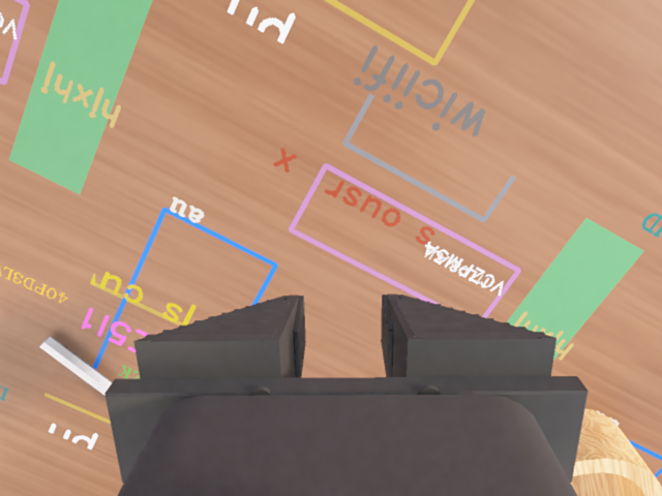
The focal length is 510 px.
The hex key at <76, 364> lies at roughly 254 millimetres from the camera.
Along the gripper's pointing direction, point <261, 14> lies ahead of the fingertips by 78 millimetres.
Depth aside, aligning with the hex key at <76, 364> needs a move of 131 millimetres left and 66 millimetres down.
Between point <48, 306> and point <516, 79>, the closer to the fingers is point <516, 79>.
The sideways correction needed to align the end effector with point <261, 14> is 32 millimetres left.
